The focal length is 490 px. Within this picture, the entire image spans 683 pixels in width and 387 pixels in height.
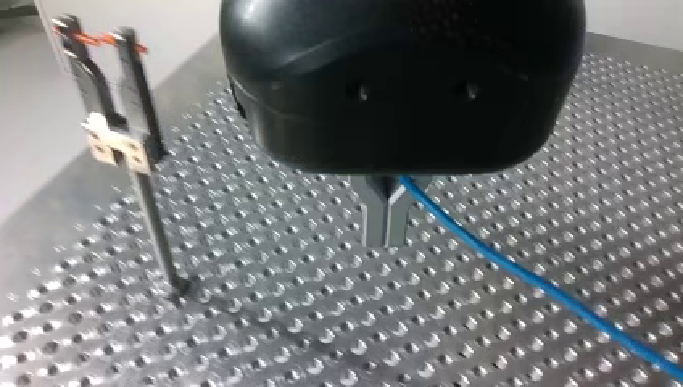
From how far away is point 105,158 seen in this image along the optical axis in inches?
8.97

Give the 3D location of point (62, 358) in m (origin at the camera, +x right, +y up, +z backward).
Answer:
(-0.157, -0.082, -0.270)

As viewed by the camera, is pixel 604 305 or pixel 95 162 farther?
pixel 95 162

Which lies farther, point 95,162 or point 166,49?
point 166,49

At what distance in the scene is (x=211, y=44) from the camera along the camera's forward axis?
0.524 metres

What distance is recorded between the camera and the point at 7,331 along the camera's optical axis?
27.8 cm

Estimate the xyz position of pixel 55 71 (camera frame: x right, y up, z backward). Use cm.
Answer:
(-95.8, 45.0, -161.4)

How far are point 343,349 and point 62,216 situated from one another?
21.7 centimetres

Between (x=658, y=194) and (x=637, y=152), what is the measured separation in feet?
0.181

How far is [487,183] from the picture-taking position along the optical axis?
399 mm

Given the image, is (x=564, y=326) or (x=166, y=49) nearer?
(x=564, y=326)

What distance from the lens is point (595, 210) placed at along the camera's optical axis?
15.26 inches

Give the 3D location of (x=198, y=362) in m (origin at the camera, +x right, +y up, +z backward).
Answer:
(-0.083, -0.086, -0.276)

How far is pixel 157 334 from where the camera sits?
0.934 ft

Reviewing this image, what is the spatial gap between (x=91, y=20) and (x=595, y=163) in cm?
146.4

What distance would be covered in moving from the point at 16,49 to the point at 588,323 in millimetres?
1993

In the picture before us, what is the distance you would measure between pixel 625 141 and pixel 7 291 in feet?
1.647

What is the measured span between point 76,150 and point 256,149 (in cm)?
117.1

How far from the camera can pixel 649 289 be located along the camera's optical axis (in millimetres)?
334

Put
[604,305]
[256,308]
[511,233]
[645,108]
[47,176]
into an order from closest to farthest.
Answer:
[256,308], [604,305], [511,233], [645,108], [47,176]

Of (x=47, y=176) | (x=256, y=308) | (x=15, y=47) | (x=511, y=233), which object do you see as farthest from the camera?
(x=15, y=47)

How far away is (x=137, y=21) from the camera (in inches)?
54.00

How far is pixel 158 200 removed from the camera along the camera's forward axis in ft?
1.174
